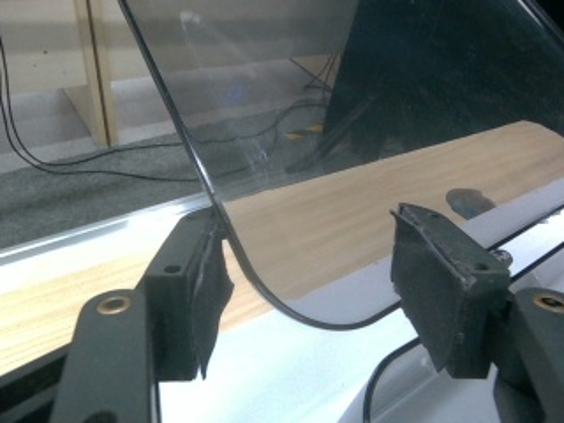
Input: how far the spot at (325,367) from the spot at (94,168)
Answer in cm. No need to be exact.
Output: 124
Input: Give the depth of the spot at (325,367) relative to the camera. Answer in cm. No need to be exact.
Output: 18
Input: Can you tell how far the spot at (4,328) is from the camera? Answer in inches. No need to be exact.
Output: 7
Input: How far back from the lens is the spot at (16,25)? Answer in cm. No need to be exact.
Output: 93
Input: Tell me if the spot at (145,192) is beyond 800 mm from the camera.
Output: Yes.
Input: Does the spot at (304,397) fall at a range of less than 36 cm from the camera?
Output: Yes.
